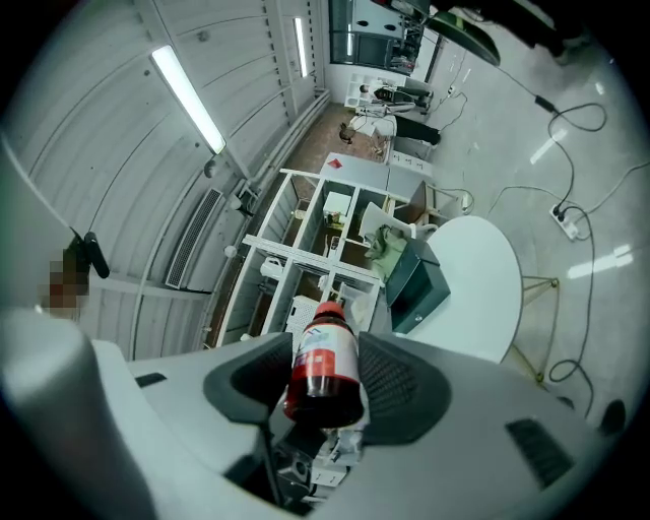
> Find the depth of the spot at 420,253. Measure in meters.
0.434 m
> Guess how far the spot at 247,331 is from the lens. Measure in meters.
1.763 m
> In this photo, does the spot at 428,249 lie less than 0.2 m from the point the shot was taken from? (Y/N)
N
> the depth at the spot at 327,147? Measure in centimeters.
272.6 cm
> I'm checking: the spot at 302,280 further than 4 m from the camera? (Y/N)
N
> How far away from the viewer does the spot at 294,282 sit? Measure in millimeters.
1804 mm
